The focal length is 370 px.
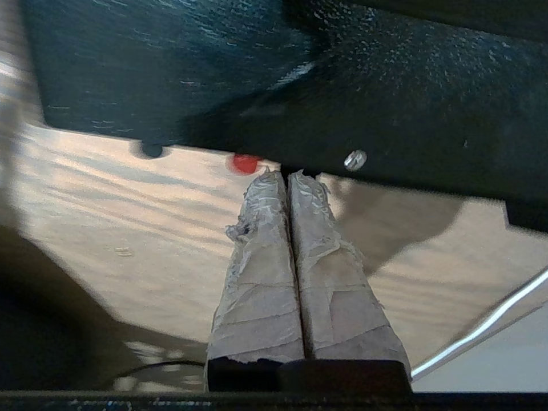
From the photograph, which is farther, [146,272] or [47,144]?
[146,272]

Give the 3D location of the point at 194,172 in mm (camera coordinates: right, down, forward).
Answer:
(-79, -33, 356)

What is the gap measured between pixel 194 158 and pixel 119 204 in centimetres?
11.1

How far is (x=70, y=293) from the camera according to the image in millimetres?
500

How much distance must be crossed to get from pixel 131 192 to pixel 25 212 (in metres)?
0.139

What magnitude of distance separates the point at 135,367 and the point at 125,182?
16.52 inches

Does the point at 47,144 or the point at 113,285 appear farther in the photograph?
the point at 113,285

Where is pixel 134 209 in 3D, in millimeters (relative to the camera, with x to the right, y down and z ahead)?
(-153, 4, 392)

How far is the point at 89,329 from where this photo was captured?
0.554 metres

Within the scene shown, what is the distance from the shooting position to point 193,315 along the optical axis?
51.6cm

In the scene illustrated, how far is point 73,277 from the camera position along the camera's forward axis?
0.475 m

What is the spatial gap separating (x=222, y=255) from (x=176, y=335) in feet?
0.690

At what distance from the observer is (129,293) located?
0.493 m

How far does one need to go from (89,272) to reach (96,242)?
0.218 ft

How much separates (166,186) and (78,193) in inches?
4.00

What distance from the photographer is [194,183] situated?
14.39 inches

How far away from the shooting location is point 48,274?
473 mm

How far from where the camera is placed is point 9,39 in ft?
0.924

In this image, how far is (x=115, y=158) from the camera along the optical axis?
351mm

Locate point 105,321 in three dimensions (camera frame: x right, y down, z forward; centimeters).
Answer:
(-25.6, 17.7, 54.1)
